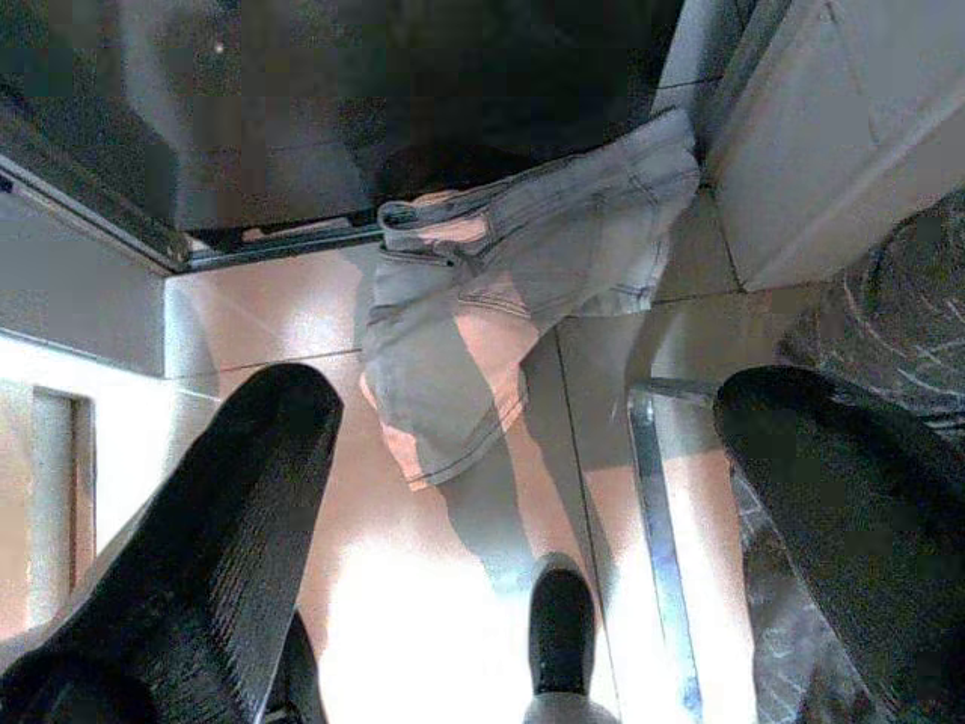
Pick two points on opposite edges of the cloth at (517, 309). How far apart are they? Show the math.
Actual size ≈ 33.0 cm
Edges: (363, 359), (665, 262)
Apparent size = √((665 − 363)² + (359 − 262)²) = 317 px
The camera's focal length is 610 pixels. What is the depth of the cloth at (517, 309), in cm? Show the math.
Depth = focal length × actual size ÷ apparent size = 610 × 33.0 ÷ 317 = 63.5 cm
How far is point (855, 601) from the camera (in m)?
0.074
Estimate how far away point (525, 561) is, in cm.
64.0
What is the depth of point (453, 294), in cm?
59.7
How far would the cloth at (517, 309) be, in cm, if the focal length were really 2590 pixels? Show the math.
Depth = focal length × actual size ÷ apparent size = 2590 × 33.0 ÷ 317 = 269.6 cm
